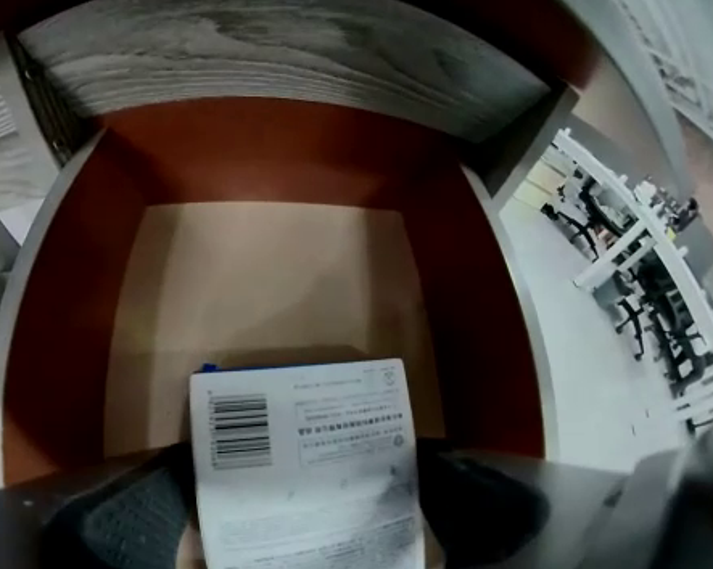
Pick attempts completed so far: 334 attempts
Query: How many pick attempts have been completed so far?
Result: So far, 334 pick attempts have been completed.
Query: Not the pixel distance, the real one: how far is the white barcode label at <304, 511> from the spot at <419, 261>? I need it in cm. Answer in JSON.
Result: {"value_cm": 15.9}
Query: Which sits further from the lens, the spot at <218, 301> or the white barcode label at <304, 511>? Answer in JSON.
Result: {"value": "spot at <218, 301>"}
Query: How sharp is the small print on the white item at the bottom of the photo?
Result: blurry and hard to read
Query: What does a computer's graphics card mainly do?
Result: It processes and produces the images shown on the screen.
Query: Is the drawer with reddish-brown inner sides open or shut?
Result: open
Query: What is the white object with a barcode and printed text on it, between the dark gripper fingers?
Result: a product box
